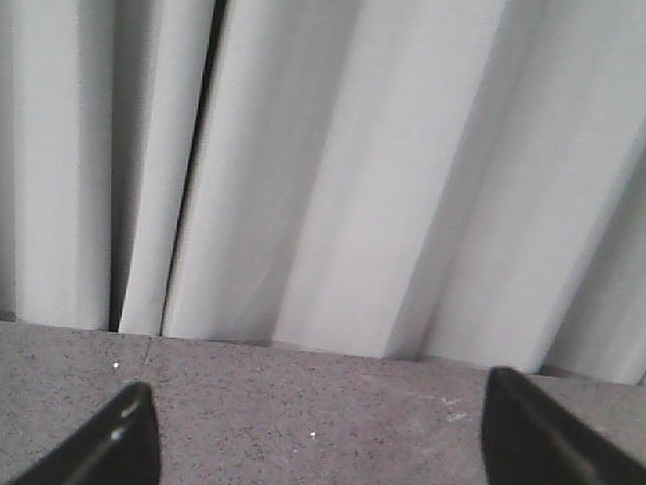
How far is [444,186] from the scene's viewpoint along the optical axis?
0.60 metres

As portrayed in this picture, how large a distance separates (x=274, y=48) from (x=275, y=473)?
352mm

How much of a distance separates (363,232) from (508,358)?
230 millimetres

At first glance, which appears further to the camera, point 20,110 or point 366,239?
point 366,239

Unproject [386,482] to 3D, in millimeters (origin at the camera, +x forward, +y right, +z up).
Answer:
(566, 54, -205)

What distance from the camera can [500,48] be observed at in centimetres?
54.9

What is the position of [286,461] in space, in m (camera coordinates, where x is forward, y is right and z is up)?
(0.565, -0.032, -0.187)

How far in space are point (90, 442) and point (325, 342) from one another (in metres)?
0.64

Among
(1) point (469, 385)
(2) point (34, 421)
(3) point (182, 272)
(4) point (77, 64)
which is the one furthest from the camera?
(1) point (469, 385)

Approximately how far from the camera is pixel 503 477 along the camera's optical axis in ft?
0.34

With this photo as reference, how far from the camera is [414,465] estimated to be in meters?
0.59

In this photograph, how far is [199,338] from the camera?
2.225 ft

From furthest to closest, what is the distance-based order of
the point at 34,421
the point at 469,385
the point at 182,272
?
the point at 469,385 → the point at 182,272 → the point at 34,421

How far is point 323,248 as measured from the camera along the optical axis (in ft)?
2.21

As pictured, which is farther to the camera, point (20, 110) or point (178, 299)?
point (178, 299)

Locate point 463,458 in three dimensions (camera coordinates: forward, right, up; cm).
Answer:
(60.7, 12.8, -19.8)

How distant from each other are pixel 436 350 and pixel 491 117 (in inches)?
11.26

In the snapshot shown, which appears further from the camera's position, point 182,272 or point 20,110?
point 182,272

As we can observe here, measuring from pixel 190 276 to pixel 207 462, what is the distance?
17.6cm

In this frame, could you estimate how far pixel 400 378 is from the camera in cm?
68.4

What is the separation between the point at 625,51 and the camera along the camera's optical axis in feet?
1.88

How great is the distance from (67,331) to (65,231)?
11.3 centimetres

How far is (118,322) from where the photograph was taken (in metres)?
0.67
